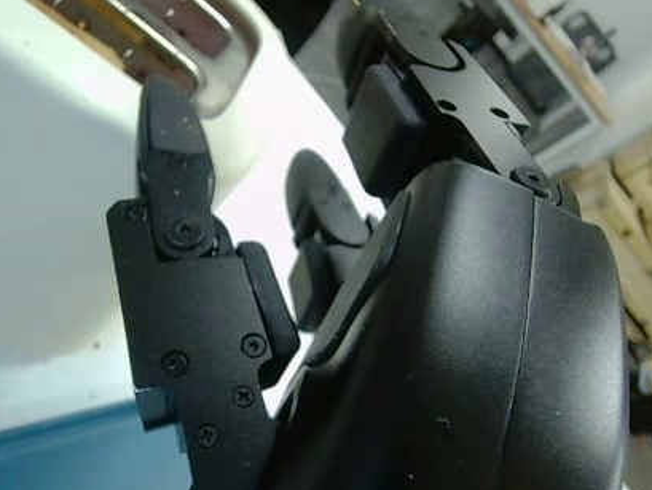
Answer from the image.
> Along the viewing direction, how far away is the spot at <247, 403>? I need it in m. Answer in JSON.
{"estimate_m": 0.070}
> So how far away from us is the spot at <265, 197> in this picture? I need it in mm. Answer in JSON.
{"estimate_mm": 422}
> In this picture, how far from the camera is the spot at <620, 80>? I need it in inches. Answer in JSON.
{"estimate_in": 134.3}
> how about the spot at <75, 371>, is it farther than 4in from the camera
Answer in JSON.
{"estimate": true}
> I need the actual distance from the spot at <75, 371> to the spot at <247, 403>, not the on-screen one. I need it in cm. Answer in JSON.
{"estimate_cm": 20.5}
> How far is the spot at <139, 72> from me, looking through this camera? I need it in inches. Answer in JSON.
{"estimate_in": 6.9}
